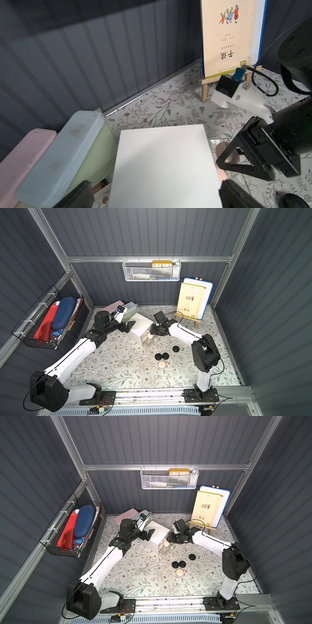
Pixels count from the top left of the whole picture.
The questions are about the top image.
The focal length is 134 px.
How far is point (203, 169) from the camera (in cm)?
21.1
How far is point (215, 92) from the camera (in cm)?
22.4
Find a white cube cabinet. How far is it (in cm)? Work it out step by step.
Pixel: (162, 173)
Edge pixels: (113, 177), (218, 177)
Span in the image = 218 − 113 = 105 px
Physical span ≈ 16.3 cm
Depth = focal length × physical span / span in the image = 134 × 16.3 / 105 = 20.8 cm
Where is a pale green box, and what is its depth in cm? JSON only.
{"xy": [97, 156], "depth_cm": 29.6}
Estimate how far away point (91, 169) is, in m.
0.279
